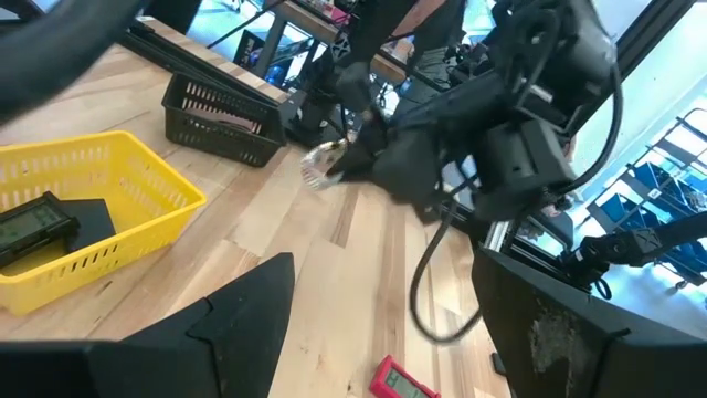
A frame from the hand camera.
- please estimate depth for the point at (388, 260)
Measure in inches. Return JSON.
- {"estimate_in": 19.2}
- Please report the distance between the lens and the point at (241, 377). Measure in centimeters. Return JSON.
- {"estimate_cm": 6.8}
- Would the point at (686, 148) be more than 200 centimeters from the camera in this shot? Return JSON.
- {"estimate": true}
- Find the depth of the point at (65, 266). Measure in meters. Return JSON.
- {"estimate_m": 0.224}
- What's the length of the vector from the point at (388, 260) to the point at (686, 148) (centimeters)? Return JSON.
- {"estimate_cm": 432.2}
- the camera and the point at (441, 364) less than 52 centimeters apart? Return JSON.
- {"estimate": true}
